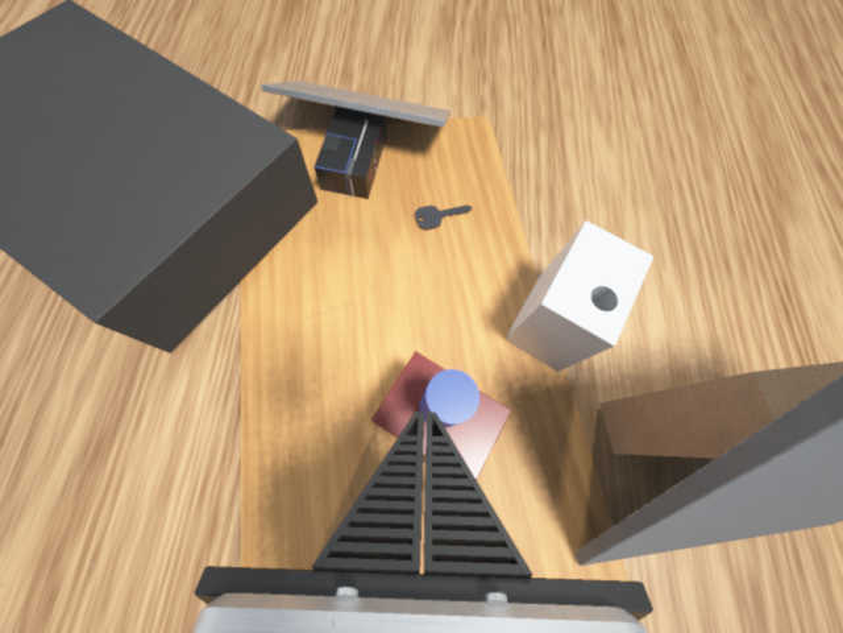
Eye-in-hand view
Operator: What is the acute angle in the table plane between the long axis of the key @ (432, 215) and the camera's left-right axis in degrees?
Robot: 17 deg
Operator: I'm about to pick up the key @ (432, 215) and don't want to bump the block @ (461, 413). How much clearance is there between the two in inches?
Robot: 4.6 in
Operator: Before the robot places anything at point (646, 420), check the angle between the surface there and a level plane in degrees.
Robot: 90 deg
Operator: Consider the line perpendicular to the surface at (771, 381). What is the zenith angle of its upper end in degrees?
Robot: 0 deg
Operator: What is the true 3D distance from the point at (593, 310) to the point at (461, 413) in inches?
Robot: 4.1 in
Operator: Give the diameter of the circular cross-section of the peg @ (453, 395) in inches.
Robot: 0.9 in
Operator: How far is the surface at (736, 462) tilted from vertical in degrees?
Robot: 0 deg
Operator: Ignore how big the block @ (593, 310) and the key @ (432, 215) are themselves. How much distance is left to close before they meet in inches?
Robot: 3.1 in
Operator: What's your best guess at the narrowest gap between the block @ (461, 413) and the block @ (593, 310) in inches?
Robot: 2.2 in
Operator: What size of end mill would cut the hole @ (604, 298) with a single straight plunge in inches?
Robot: 0.6 in
